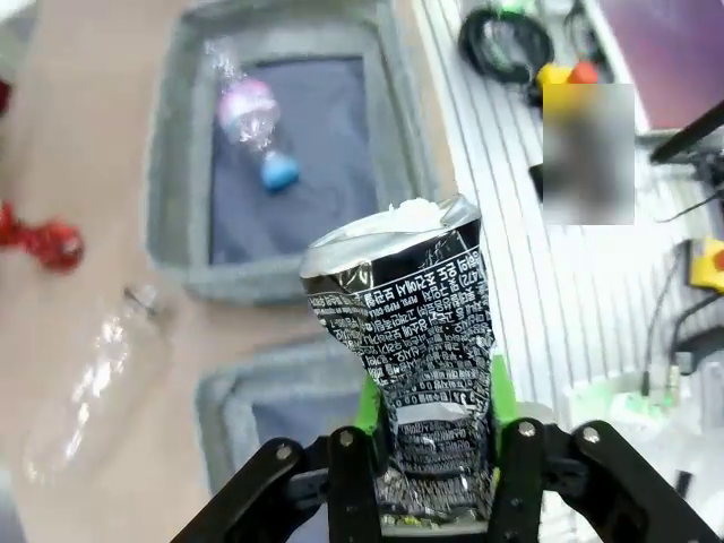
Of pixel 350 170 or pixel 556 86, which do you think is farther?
pixel 556 86

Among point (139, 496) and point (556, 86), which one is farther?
point (556, 86)

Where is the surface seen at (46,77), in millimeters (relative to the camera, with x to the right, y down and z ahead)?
(-459, -291, 415)

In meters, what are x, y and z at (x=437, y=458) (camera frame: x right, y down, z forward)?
(0.023, 0.056, 0.117)

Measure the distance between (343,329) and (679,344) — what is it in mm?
616

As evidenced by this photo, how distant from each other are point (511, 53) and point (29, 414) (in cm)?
84.6

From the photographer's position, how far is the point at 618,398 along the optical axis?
47.3 cm

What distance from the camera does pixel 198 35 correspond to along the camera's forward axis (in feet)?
1.151

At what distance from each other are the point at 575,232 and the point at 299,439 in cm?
45.4

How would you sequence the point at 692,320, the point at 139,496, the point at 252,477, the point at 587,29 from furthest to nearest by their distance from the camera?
the point at 587,29 → the point at 692,320 → the point at 139,496 → the point at 252,477

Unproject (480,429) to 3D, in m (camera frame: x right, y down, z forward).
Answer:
(0.035, 0.046, 0.114)

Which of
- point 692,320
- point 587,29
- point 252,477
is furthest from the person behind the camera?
point 587,29

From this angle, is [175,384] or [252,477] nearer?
[252,477]

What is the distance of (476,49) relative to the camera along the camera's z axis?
552mm

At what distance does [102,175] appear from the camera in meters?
0.391

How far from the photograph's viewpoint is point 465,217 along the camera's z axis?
10.0cm

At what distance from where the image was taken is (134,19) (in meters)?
0.427

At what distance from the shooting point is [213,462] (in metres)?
0.292

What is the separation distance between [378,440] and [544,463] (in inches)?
1.87

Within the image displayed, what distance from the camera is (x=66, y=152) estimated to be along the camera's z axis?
39.6cm

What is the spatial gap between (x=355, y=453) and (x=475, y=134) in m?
0.543

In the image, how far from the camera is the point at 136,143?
39.7 cm

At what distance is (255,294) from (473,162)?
0.380m
